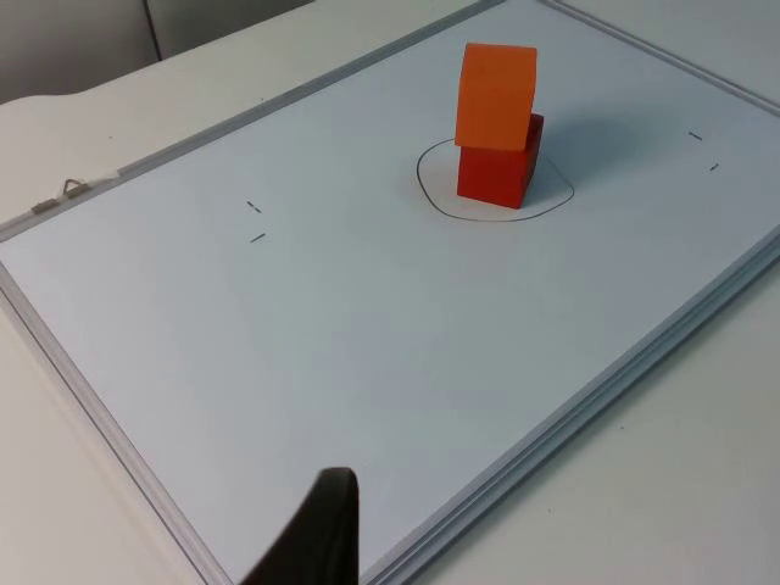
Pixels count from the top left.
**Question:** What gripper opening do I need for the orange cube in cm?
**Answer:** 4.9

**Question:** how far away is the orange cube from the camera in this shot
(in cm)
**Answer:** 49.3

